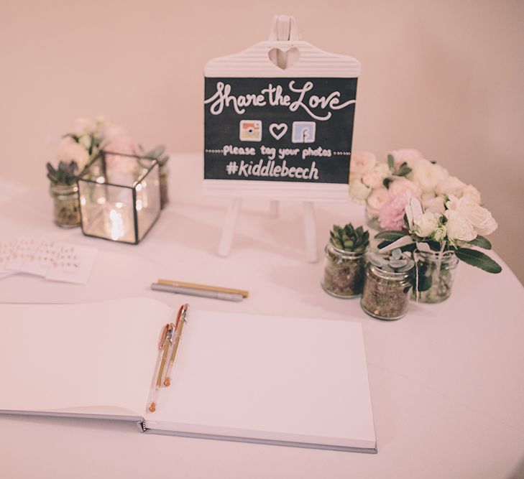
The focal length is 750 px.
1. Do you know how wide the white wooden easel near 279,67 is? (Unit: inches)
Probably around 8.9in.
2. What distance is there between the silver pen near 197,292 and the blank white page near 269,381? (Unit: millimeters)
About 213mm apart.
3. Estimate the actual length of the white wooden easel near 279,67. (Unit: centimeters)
About 37.1cm.
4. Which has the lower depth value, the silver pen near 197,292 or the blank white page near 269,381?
Should be the blank white page.
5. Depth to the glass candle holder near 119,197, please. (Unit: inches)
Close to 49.3in.
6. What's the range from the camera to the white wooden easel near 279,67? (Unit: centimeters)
118.5cm or so.
